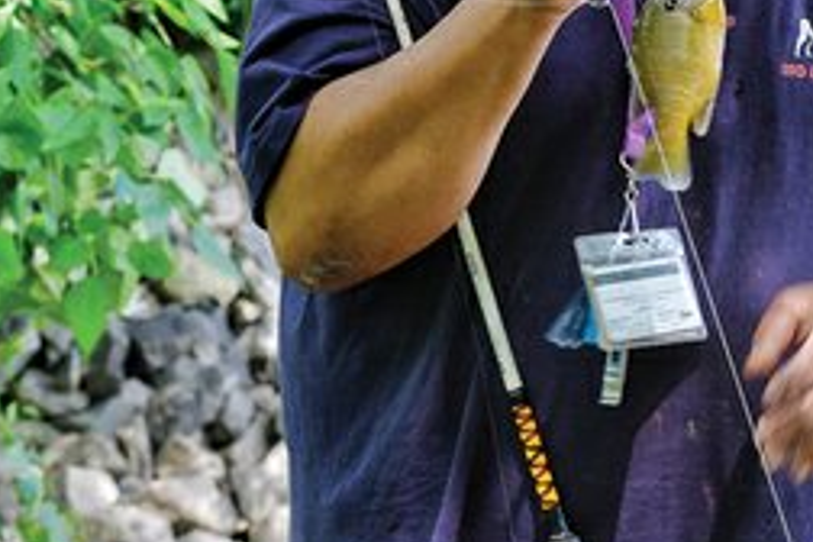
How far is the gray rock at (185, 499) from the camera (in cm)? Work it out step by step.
Endpoints: (144, 489), (235, 511)
True size ≈ 23.7 cm
Size in pixels = √((235 − 144)² + (511 − 489)²) = 94 px
Focal length ≈ 2490 px
Distance from the camera = focal length × true size / size in pixels = 2490 × 23.7 / 94 = 627.8 cm
